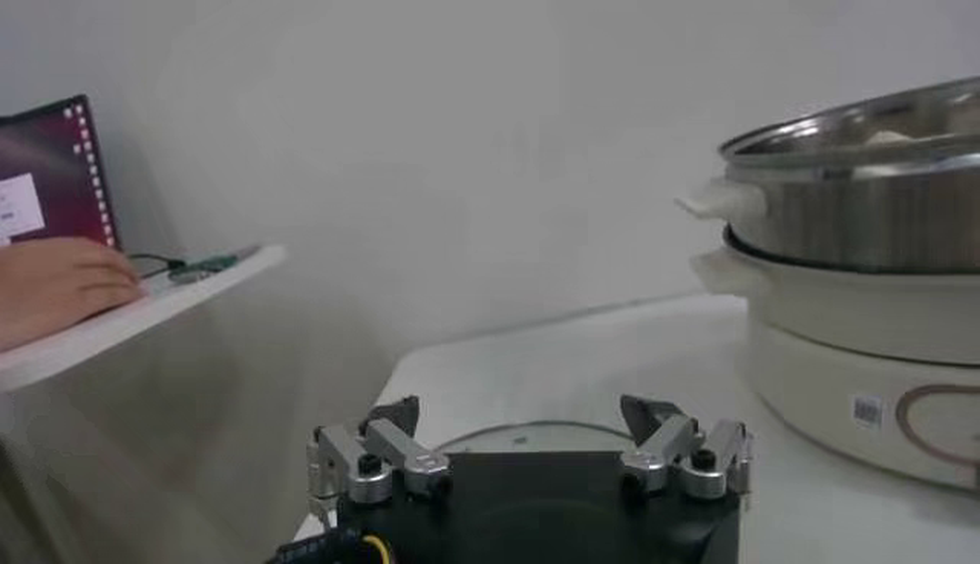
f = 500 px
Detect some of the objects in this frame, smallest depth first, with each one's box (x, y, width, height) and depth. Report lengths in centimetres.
- white electric steamer pot: [678, 78, 302, 411]; 28.8 cm
- laptop: [0, 95, 121, 153]; 71.0 cm

